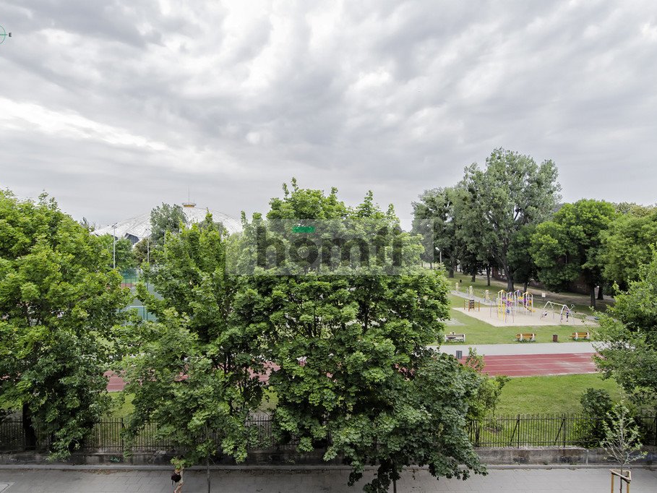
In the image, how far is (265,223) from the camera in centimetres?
1245

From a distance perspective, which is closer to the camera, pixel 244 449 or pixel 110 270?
pixel 244 449

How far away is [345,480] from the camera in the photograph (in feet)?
42.7

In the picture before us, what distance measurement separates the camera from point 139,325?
13517 millimetres

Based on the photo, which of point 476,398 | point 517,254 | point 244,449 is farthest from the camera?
point 517,254

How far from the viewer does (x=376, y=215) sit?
12.8 m

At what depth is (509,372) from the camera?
2288 cm

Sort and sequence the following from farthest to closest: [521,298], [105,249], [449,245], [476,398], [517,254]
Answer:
[449,245] → [517,254] → [521,298] → [105,249] → [476,398]

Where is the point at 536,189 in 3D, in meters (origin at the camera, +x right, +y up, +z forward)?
(27.27, 7.52, 52.55)

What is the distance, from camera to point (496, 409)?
692 inches

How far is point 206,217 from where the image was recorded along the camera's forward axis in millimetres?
13355

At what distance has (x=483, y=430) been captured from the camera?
15061mm

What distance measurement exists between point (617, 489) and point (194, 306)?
1441 centimetres

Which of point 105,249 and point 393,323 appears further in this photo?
point 105,249

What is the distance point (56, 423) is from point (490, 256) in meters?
56.8

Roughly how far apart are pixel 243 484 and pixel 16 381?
318 inches

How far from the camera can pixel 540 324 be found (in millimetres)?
35291

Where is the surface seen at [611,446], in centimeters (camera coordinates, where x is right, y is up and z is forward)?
(826, -584, 1172)

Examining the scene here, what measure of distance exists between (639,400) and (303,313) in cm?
1244

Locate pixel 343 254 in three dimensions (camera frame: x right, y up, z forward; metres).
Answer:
(0.46, -0.23, 12.12)

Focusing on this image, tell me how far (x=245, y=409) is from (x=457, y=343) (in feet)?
66.2

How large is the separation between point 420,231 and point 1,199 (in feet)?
206
